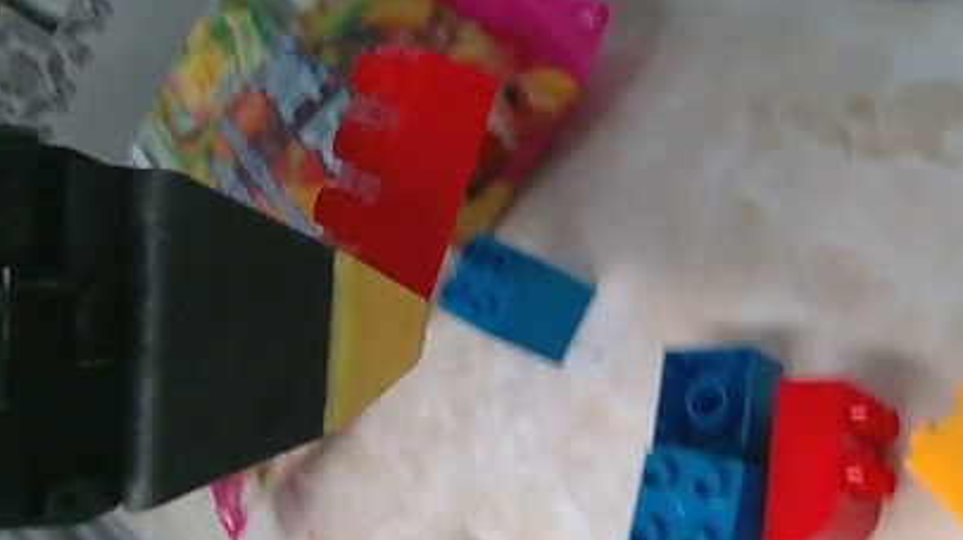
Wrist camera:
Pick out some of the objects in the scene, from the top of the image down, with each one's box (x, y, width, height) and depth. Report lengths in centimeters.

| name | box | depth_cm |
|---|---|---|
| blue toy block | [438, 236, 156, 128] | 31.3 |
| blue toy block | [654, 347, 128, 117] | 27.8 |

